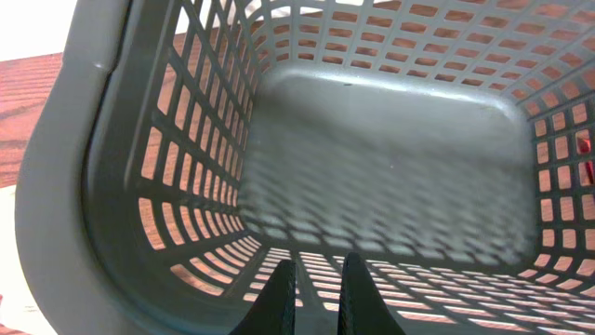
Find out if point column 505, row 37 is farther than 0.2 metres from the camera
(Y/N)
Y
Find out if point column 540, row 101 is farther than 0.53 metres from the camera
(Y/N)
N
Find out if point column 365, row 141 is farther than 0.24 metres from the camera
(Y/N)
Y
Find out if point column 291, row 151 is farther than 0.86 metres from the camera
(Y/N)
N
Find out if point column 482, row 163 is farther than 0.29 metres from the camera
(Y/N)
Y
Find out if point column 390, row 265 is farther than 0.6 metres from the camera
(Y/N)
N
